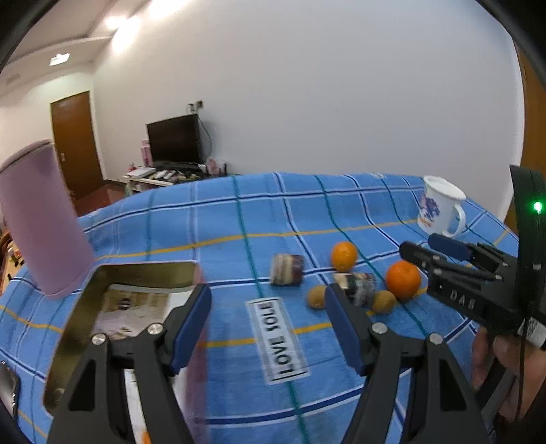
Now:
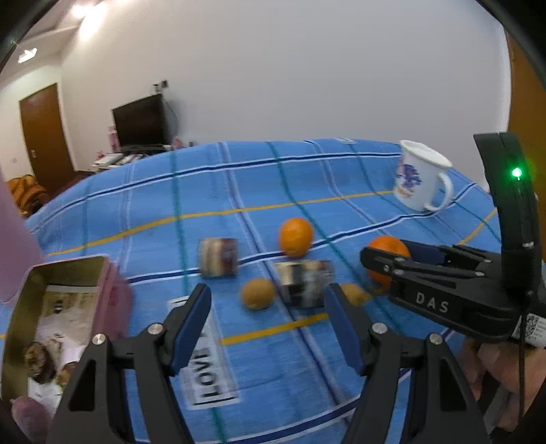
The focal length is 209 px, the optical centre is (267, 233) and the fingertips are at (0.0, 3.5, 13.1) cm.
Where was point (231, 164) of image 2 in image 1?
[286, 193]
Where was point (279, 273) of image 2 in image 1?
[337, 281]
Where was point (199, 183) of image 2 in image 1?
[260, 208]
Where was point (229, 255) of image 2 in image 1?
[298, 267]
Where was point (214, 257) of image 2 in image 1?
[287, 268]
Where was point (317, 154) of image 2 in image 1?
[356, 188]
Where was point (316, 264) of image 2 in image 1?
[363, 275]
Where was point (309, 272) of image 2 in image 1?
[359, 280]
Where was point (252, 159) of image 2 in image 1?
[303, 190]
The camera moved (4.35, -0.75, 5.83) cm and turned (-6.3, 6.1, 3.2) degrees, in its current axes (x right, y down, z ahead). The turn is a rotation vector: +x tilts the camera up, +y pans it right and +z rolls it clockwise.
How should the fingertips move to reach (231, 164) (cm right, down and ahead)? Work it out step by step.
In image 1: (286, 193)
Lens distortion: too large to triangulate
Depth: about 29.0 cm
Right of the camera: about -5.2 cm
Down from the camera: about -10.1 cm
Offset = (right, down, depth) - fingertips = (-5.2, -10.1, 29.0) - (0.0, 3.5, 13.1) = (-5.2, -13.6, 15.9) cm
Is that point where the fingertips would close? no
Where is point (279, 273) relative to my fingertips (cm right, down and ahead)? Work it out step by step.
In image 1: (337, 281)
Lens distortion: too large to triangulate
Depth: about 15.6 cm
Right of the camera = (x - centre x) * depth / focal length = (279 - 267) * 15.6 / 209 = 0.9 cm
Down from the camera = (y - centre y) * depth / focal length = (273 - 233) * 15.6 / 209 = 3.0 cm
Offset = (right, down, depth) - fingertips = (0.9, 3.0, 15.6) - (0.0, 3.5, 13.1) = (0.9, -0.5, 2.5) cm
Is that point where the fingertips would close? no
